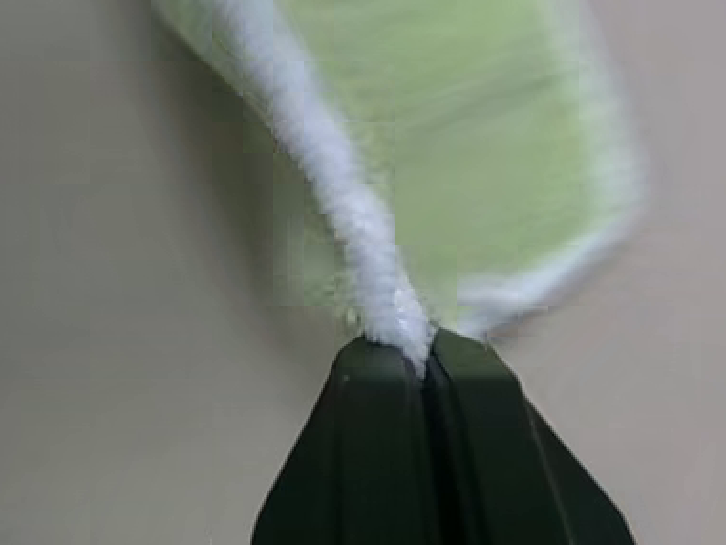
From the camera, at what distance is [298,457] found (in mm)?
70

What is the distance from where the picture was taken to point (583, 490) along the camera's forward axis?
0.224 feet

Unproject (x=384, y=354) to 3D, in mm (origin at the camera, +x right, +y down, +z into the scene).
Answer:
(2, 9, 84)

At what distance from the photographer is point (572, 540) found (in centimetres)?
6.3

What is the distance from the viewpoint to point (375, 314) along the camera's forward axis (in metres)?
0.089

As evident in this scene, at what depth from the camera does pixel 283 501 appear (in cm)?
6.6

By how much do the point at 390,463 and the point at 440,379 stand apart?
0.014m

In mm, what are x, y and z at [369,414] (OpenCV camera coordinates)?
(1, 13, 72)

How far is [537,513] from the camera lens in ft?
0.209

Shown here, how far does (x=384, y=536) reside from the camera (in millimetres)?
61

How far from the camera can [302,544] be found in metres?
0.061

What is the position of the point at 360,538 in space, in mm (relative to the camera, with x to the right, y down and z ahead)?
(0, 21, 60)

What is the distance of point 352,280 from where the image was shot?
0.307ft
